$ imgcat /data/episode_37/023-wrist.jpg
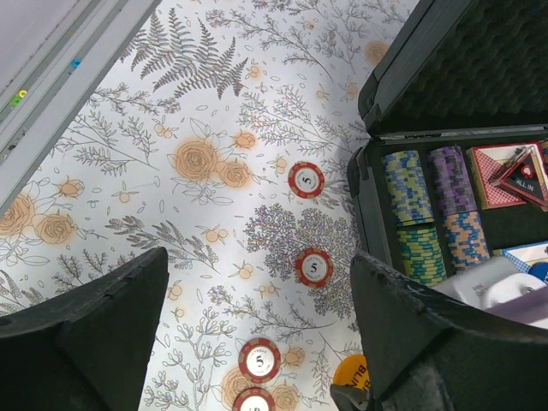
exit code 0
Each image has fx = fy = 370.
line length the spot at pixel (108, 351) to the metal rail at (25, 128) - 348 mm
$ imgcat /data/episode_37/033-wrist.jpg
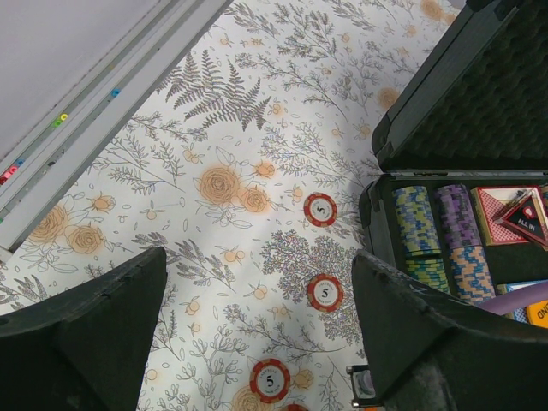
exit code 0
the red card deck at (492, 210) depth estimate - 410 mm
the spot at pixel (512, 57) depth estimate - 268 mm
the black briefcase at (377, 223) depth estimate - 390 mm
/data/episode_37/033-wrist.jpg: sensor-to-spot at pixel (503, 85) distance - 296 mm
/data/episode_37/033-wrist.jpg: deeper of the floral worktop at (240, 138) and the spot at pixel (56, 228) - the floral worktop at (240, 138)
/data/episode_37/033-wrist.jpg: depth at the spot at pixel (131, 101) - 410 mm
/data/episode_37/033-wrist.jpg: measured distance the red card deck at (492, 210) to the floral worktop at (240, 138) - 291 mm
